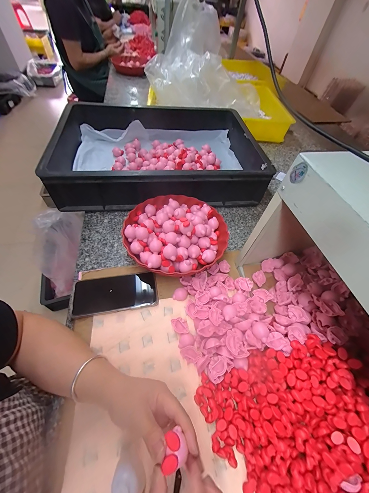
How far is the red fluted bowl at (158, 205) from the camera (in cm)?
47.3
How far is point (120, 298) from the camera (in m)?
0.403
